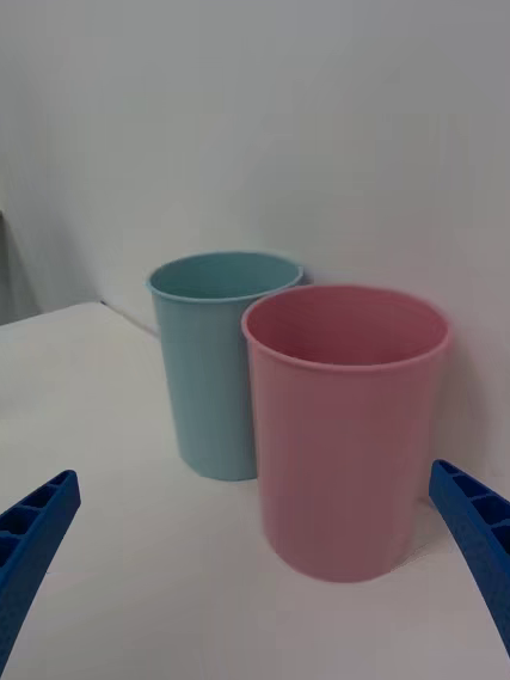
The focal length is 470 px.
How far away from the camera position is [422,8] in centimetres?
34.2

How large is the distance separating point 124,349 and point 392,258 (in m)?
0.555

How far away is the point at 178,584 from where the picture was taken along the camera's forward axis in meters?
0.413

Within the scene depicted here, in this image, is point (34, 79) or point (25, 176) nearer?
point (34, 79)

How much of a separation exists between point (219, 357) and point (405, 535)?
23.2 cm

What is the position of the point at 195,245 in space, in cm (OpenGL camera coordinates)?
(-8.6, 13.6, -67.9)

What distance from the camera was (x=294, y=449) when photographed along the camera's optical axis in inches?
14.20

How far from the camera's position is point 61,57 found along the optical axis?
825mm

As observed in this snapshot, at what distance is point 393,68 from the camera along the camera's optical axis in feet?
1.221

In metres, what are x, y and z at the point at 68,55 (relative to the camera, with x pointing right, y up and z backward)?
(-0.319, 0.487, -0.798)

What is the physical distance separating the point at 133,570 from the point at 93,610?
46mm

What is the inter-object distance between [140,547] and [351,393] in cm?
27.8

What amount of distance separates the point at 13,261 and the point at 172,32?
4.035 feet

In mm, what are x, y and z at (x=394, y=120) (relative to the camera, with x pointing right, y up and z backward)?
(114, 179, -384)

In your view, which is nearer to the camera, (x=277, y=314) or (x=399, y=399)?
(x=399, y=399)

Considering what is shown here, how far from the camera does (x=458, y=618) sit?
1.228ft

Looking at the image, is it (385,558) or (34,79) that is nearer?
(385,558)

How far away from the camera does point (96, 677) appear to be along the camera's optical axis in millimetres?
346

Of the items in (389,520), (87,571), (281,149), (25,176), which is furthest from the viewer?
(25,176)

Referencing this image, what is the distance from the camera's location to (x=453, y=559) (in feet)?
1.391

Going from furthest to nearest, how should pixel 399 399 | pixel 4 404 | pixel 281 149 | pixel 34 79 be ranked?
pixel 34 79 → pixel 4 404 → pixel 281 149 → pixel 399 399

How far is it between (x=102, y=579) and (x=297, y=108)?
1.578 feet

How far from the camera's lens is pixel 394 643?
0.359 metres
